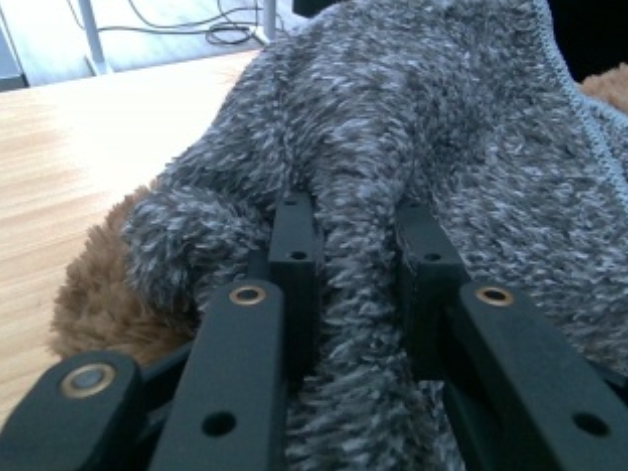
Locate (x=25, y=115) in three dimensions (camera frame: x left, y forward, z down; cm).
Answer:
(22.8, 34.6, -9.5)

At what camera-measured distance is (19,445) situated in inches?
1.94

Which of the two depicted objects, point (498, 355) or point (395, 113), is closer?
point (498, 355)

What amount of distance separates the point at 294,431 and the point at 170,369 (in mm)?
28

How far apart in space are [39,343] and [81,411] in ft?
0.618

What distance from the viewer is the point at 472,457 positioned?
68 mm

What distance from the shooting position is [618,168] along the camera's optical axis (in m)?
0.130

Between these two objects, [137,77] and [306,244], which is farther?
[137,77]

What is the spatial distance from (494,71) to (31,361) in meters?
0.227

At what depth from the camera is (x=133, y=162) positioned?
1.035 feet

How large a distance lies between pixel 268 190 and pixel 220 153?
0.015m

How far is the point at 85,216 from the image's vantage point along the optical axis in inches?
10.74

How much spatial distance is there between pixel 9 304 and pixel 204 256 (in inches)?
7.13

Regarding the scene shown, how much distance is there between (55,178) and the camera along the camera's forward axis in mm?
296

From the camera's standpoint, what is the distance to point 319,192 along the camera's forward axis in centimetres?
10.3

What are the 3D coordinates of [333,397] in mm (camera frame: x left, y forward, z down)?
(-4, 85, 32)

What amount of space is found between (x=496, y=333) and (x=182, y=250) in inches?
2.67

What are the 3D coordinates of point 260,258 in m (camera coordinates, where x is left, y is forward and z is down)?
(0.011, 0.093, 0.005)

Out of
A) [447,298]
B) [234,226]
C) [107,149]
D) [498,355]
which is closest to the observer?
[498,355]

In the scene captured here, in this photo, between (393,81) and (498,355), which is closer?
(498,355)

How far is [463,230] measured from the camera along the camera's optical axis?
0.391ft

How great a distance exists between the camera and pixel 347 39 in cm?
12.1

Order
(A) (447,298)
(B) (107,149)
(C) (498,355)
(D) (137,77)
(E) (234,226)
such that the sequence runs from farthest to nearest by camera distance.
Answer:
(D) (137,77) → (B) (107,149) → (E) (234,226) → (A) (447,298) → (C) (498,355)
